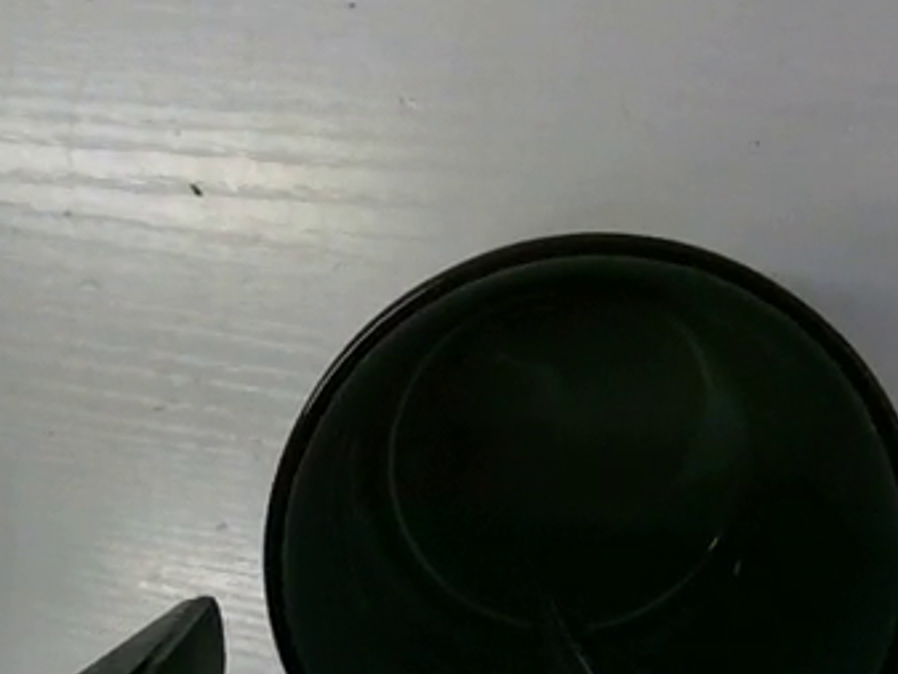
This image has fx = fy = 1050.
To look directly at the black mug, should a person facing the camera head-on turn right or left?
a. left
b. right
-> a
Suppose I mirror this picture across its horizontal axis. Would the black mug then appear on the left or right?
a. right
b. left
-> a
